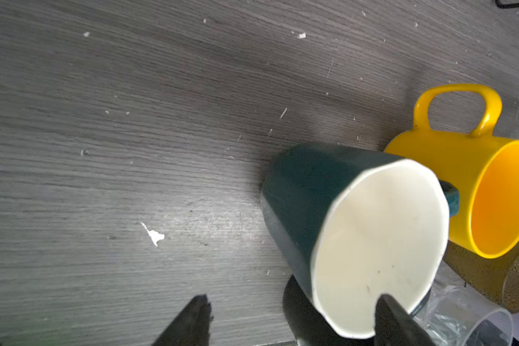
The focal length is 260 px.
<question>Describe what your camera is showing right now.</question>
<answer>Several cups and mugs are bunched together at the right on a grey wood-grain surface littered with small white scraps, with dark gripper fingers at the bottom edge.</answer>
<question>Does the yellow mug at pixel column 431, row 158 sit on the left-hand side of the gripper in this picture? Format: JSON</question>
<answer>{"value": false}</answer>
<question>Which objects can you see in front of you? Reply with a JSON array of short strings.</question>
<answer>["dark teal cup with a white interior", "yellow mug", "clear plastic cup", "brown object", "small white scraps", "dark gripper fingers", "grey wood-grain surface"]</answer>
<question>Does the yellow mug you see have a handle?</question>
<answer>Yes, it does.</answer>
